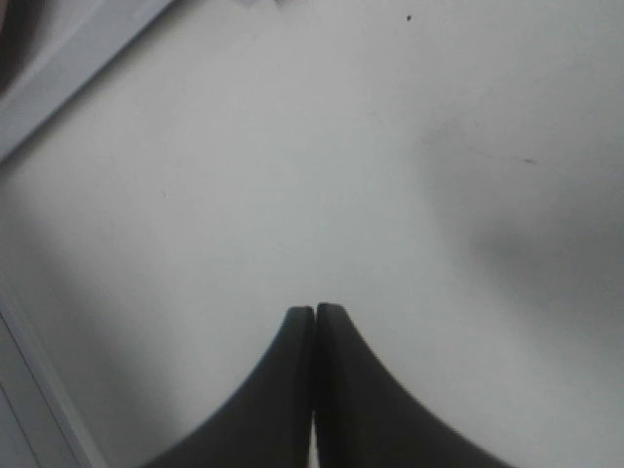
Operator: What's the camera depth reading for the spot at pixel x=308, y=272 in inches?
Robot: approximately 8.9 in
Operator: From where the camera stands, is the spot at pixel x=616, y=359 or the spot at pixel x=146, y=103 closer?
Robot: the spot at pixel x=616, y=359
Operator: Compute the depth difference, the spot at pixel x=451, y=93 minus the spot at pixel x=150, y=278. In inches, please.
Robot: approximately -3.5 in
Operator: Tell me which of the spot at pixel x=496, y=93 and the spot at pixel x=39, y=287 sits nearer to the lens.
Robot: the spot at pixel x=496, y=93
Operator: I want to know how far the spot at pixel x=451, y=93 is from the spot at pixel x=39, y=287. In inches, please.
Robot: approximately 11.7 in
